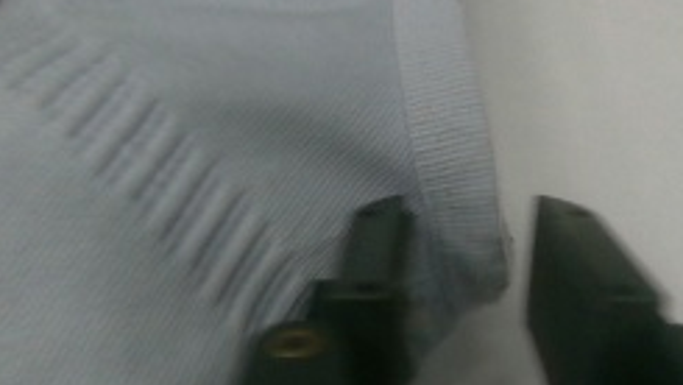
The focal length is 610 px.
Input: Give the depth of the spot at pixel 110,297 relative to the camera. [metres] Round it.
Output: 0.14 metres
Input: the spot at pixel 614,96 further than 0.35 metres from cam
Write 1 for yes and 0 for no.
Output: 0
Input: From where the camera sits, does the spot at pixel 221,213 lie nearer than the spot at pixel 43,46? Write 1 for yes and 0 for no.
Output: 1
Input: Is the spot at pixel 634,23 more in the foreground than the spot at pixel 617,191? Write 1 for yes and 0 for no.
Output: 0
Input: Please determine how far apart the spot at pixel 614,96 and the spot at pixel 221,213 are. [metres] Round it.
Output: 0.13 metres
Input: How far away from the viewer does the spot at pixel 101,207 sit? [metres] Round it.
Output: 0.16 metres
